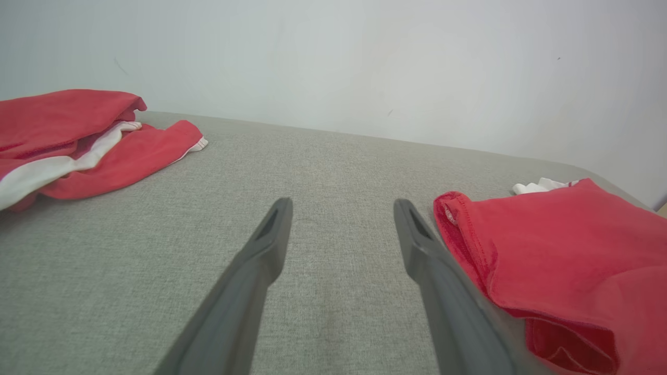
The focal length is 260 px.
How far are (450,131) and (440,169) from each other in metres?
0.35

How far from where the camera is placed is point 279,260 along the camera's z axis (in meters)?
0.09

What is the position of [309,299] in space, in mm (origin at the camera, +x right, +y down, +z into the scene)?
(-17, 70, 175)

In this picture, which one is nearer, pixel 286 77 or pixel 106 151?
pixel 106 151

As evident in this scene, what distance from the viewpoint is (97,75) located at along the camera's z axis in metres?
0.50

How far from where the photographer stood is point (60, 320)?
5.48 inches

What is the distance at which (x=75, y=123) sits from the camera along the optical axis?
239mm

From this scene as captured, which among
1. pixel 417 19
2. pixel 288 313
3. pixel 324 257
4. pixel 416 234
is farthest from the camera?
pixel 417 19

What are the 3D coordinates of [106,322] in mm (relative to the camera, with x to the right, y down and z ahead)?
(-137, 74, 144)

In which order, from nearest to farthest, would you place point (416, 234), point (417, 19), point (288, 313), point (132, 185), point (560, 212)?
point (416, 234) → point (288, 313) → point (132, 185) → point (560, 212) → point (417, 19)

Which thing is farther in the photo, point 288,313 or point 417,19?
point 417,19

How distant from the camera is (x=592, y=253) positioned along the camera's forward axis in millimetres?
234

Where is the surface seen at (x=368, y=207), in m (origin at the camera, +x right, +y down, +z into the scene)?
(0.034, 0.009, 0.258)

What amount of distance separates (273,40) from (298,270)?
499mm

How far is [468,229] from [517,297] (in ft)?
0.22

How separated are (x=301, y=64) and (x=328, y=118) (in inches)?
5.11

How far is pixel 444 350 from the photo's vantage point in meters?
0.07

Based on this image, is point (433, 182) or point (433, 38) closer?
point (433, 182)

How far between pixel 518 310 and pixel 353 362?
0.12m

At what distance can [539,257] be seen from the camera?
23.0 centimetres

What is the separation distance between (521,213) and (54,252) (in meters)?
0.42

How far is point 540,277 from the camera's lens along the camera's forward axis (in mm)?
213

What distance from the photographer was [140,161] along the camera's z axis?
25.1 cm
